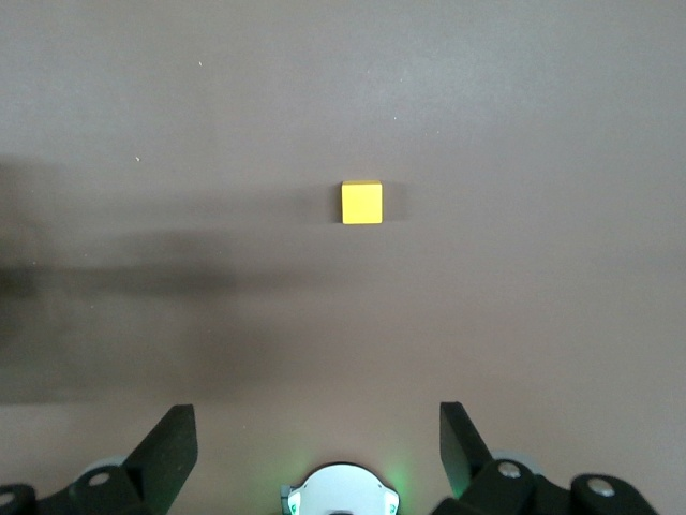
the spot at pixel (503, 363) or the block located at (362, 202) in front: The block located at (362, 202)
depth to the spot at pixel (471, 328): 0.61 meters
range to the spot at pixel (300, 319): 0.62 meters
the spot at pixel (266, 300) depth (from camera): 0.61 meters
